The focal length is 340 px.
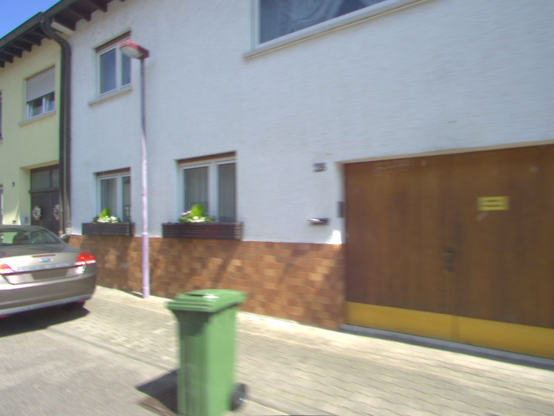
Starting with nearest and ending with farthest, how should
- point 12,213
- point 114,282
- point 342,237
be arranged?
1. point 342,237
2. point 114,282
3. point 12,213

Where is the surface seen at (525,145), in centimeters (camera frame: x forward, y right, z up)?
(348, 264, 63)

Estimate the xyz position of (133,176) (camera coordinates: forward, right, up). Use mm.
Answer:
(7229, -2946, 628)

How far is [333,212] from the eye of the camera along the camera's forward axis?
457cm

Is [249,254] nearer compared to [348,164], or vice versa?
[348,164]

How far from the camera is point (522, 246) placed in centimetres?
353

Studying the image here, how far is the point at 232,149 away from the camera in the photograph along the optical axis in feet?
18.7

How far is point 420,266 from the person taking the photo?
13.5 feet

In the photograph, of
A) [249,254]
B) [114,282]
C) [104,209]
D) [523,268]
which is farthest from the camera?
[104,209]

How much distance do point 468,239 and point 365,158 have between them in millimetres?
1540

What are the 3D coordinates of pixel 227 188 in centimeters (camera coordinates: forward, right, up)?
(626, -89, 34)

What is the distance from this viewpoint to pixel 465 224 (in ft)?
12.7

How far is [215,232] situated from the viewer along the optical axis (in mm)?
5574

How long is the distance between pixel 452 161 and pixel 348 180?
4.39ft

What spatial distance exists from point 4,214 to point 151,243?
289 inches

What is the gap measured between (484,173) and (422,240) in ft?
3.35

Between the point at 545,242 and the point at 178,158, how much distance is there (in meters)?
5.69

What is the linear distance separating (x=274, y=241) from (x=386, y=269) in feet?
5.53

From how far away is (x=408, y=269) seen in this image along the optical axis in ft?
13.8

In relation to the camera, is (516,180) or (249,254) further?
(249,254)

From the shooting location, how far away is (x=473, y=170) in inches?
151

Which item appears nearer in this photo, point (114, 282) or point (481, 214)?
point (481, 214)

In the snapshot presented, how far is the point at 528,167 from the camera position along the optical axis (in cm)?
355
